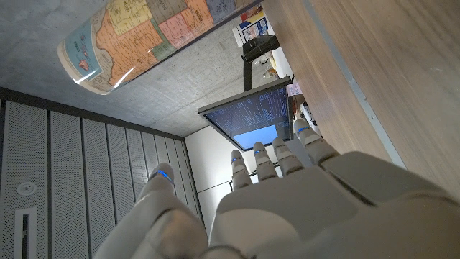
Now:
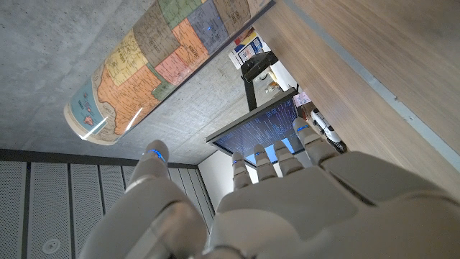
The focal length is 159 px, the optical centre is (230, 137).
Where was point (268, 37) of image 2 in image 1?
[274, 21]
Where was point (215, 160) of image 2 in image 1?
[204, 136]
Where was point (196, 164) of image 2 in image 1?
[183, 136]
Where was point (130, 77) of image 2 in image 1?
[132, 29]
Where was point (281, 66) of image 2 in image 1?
[281, 53]
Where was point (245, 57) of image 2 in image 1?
[249, 36]
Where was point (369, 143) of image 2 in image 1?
[341, 138]
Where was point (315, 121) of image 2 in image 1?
[302, 114]
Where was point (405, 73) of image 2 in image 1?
[375, 77]
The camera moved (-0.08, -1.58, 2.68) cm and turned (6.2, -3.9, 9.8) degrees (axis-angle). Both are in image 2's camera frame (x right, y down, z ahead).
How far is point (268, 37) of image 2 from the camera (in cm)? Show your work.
Match in image 1: (274, 21)
Lens distortion: small, but non-square pixels can throw off triangulation
Depth ≈ 51.4 cm
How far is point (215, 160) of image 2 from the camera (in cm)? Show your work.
Match in image 1: (204, 136)
Lens distortion: small
With the camera's turn undone = (204, 136) rotated by (-6.2, 3.9, -9.8) degrees = (217, 157)
Shift in y = 157 − 160 = -3 px, too small to triangulate
Depth ≈ 253.7 cm
